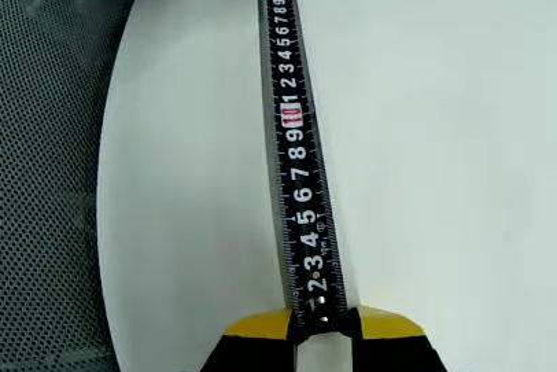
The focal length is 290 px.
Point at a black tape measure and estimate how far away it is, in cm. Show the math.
Location: (302, 206)
Opposite edges: (271, 156), (319, 148)
Apparent size = sqrt((319 - 271)**2 + (156 - 148)**2) = 49 px
Actual size ~ 2.3 cm
Distance from the camera = focal length * actual size / apparent size = 290 * 2.3 / 49 = 13.6 cm
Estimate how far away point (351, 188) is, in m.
0.14
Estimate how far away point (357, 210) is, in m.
0.14
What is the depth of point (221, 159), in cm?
14.6
